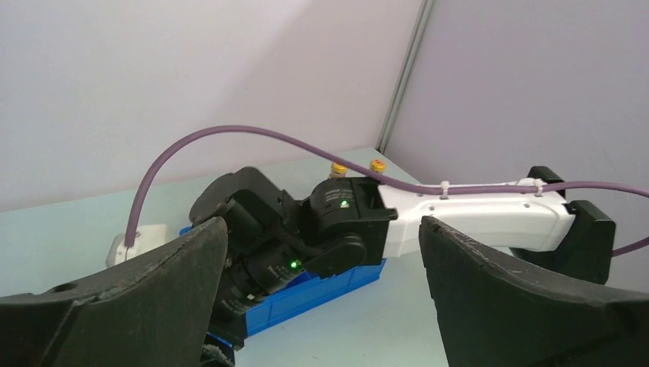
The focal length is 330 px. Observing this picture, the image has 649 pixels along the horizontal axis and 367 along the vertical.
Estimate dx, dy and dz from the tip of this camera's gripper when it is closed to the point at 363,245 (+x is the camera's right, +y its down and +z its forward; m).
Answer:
(0.033, 0.033, 0.128)

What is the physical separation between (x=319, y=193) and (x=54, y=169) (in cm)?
62.7

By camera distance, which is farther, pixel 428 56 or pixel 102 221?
pixel 428 56

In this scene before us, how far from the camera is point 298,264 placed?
0.306 metres

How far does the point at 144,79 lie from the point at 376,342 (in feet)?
2.169

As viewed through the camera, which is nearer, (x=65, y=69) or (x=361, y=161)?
(x=65, y=69)

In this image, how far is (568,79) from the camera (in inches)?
28.82

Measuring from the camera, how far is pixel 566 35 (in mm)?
719

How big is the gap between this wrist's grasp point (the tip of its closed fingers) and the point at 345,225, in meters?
0.130

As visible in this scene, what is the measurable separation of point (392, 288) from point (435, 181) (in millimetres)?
509

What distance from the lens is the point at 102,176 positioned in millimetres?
703

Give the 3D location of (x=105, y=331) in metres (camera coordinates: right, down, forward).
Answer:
(-0.044, 0.029, 0.065)

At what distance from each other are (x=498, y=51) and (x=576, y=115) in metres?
0.246

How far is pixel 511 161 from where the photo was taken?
864 millimetres

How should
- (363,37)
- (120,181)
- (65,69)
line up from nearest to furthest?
(65,69)
(120,181)
(363,37)

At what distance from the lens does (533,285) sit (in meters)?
0.073

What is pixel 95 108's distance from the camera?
62.8 cm

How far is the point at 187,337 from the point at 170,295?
0.068 feet

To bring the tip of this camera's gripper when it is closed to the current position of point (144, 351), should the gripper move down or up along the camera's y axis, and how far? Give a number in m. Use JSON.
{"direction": "down", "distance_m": 0.023}

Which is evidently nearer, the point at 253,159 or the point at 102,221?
the point at 102,221

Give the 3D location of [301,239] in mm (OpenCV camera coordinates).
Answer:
(-22, 48, 289)

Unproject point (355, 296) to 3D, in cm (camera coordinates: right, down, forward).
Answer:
(5.6, 21.4, 62.9)

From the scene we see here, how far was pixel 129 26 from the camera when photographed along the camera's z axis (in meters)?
0.587

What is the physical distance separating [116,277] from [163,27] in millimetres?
676

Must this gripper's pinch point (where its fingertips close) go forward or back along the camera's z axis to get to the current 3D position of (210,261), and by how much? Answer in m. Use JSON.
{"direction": "back", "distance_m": 0.025}

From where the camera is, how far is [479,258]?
0.095 metres

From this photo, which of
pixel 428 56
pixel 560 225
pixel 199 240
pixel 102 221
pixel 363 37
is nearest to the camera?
pixel 199 240
